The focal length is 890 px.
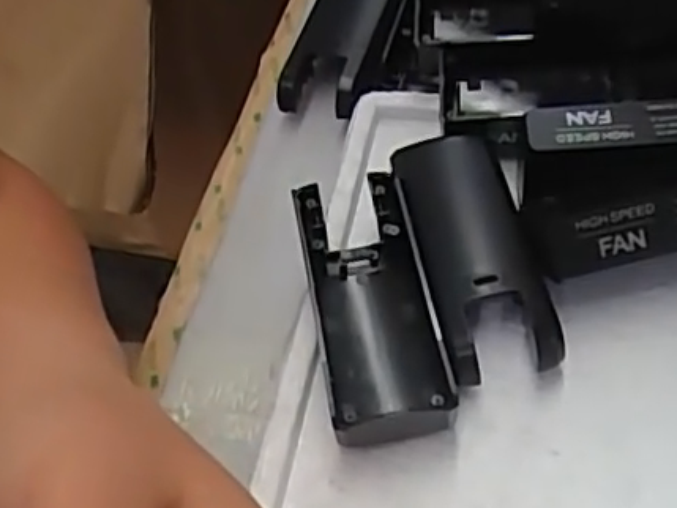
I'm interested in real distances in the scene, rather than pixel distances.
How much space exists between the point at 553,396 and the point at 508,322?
31mm

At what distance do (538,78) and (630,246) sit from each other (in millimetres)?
109

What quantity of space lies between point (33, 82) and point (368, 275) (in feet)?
1.793

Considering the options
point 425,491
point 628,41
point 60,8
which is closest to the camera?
point 425,491

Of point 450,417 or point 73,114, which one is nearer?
point 450,417

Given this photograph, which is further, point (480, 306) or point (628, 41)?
point (628, 41)

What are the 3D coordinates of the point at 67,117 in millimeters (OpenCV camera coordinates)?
(-243, -122, 793)

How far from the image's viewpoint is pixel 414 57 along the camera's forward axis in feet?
1.335

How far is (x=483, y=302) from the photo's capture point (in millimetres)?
322

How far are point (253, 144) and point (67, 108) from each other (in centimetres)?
41.6

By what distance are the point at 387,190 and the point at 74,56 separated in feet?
1.606

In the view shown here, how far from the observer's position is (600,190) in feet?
1.079

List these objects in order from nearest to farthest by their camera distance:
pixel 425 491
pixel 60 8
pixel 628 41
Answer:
pixel 425 491 → pixel 628 41 → pixel 60 8

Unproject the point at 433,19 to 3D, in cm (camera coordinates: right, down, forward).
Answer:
(4.8, -11.9, 45.3)

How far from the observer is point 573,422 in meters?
0.315

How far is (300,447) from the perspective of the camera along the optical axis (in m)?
0.318

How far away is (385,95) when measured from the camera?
0.412 meters

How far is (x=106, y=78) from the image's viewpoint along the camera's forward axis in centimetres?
74.9

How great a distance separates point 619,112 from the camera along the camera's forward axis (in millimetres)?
348

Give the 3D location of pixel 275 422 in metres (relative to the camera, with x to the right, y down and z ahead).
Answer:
(-0.023, 0.062, 0.329)

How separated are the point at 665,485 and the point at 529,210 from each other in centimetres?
10.9

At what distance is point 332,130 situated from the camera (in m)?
0.423

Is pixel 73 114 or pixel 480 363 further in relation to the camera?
pixel 73 114
